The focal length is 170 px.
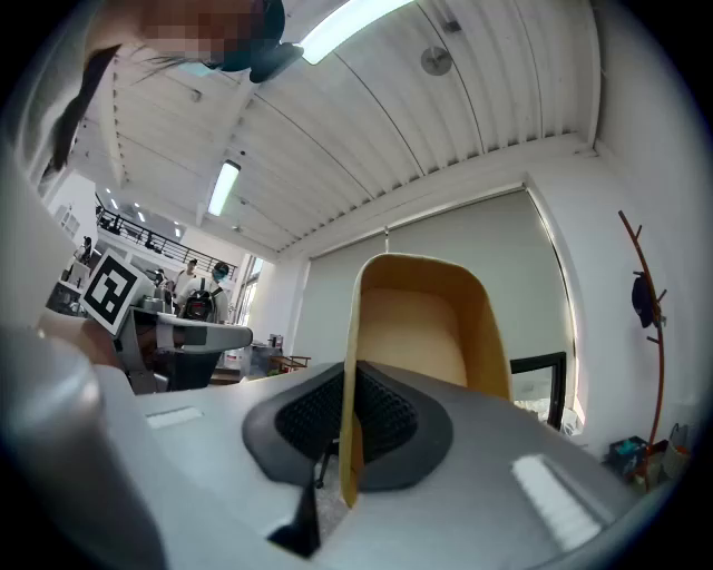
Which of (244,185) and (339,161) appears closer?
(339,161)

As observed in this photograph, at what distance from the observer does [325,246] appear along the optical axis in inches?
111.23

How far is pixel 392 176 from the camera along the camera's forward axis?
178.9 cm

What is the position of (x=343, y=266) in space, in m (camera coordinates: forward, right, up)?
(2.550, -0.167, 0.204)

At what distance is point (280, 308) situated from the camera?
3.094 m

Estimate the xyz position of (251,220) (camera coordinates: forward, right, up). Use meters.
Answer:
(2.673, -1.859, 1.063)

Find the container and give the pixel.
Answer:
(421,326)

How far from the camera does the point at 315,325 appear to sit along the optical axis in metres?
2.516

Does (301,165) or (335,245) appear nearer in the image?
(301,165)

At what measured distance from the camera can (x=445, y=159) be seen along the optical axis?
57.57 inches

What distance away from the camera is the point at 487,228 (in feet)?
4.503

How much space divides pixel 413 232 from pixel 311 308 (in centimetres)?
194.2

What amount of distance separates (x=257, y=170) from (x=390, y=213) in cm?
175.8

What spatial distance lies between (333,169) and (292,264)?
2114 millimetres

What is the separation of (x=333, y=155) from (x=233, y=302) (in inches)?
304.45

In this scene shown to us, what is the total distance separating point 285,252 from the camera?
139.60 inches

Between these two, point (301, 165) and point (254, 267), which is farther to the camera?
point (254, 267)

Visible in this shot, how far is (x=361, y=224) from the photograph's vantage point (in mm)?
2294
